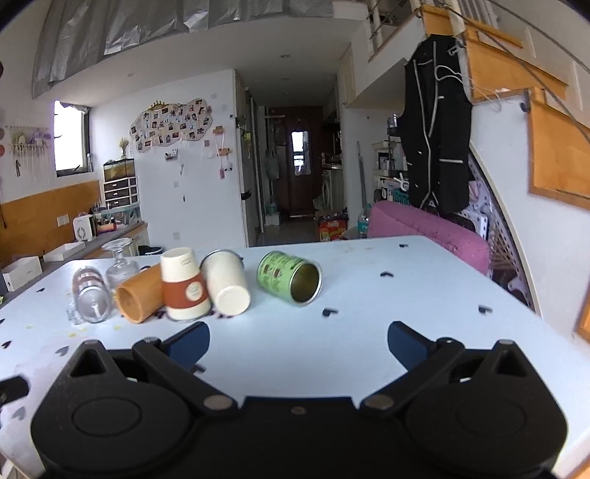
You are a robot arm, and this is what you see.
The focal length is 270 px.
Is it the case that the surface at (x=122, y=169) is closer to the camera than the surface at (x=513, y=270)?
Answer: no
Range to the surface at (x=469, y=422) (m)?
Answer: 0.04 meters
For this image, determine the depth of the surface at (x=425, y=223). In m, please.
Answer: 0.82 meters
Who is nearer to the camera, the surface at (x=210, y=183) or the surface at (x=351, y=72)?
Answer: the surface at (x=351, y=72)
